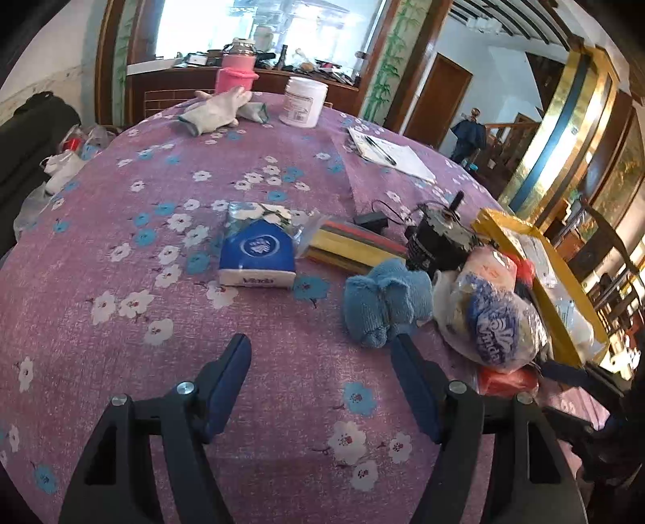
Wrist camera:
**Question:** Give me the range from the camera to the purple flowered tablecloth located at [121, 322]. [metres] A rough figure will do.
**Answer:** 0.12

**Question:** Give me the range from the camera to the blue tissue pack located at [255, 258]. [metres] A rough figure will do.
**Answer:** 0.16

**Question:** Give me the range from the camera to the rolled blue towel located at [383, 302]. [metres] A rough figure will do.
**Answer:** 0.15

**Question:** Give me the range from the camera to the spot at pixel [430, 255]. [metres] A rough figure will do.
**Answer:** 0.21

